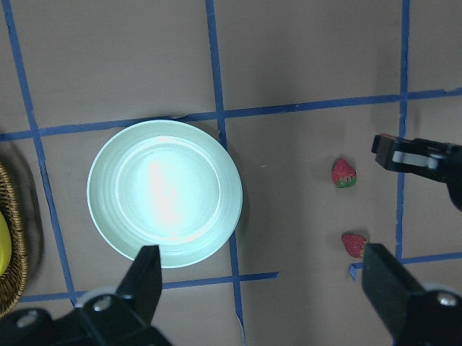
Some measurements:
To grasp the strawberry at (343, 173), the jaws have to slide right.
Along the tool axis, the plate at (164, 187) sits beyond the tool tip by 287 millimetres.
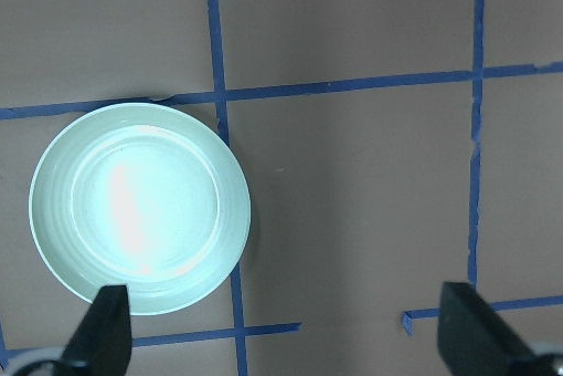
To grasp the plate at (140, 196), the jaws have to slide left.
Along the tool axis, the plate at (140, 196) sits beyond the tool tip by 317 millimetres.
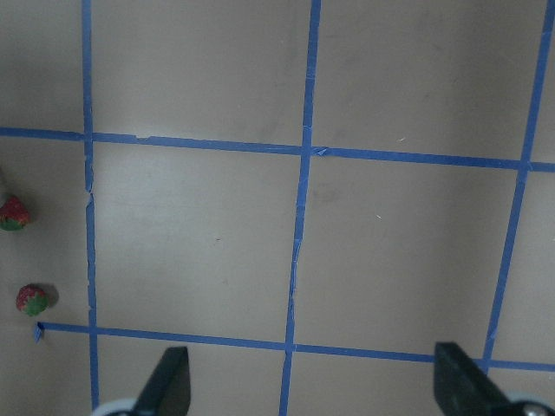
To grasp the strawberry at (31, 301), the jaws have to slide left.
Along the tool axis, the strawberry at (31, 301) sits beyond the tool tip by 299 millimetres.
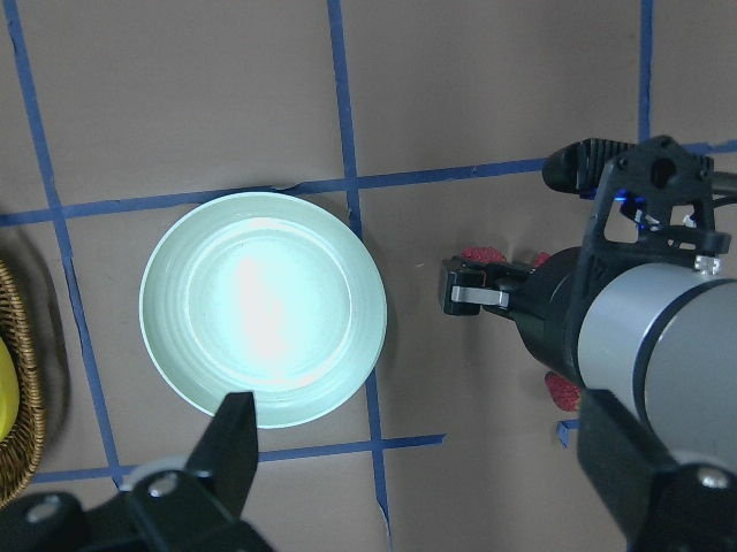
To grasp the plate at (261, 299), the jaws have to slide left.
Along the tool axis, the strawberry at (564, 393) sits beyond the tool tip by 288 millimetres.
